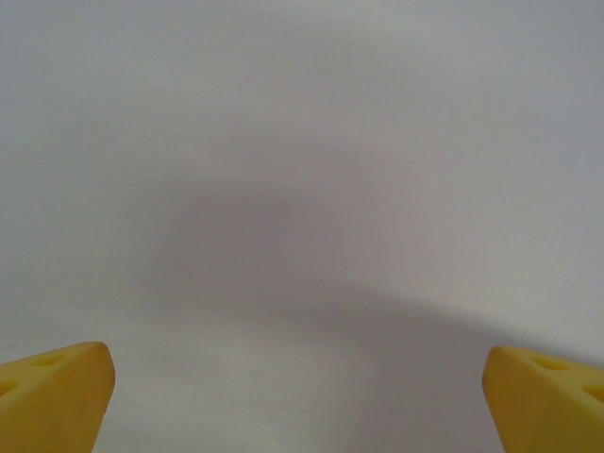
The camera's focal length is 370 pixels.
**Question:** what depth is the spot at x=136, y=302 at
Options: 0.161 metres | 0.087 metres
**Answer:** 0.161 metres

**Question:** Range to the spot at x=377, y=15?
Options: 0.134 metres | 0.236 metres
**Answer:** 0.236 metres

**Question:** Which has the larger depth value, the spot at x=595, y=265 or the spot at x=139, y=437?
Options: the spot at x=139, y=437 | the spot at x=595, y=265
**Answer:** the spot at x=595, y=265

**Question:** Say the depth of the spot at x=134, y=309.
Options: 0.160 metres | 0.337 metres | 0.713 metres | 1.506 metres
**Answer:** 0.160 metres

